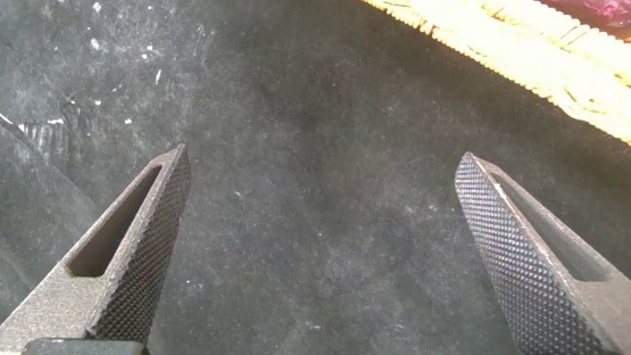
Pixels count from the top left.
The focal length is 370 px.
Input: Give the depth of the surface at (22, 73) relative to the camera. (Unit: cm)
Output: 30.4 cm.
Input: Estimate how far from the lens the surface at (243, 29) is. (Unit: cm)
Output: 24.6 cm.
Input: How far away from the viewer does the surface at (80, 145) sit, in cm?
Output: 28.1 cm.
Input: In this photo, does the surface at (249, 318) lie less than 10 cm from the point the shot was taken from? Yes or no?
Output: No.
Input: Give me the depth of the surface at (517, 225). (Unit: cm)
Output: 9.6 cm.
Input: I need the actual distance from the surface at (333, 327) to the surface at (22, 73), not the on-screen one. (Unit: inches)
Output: 13.0 in.
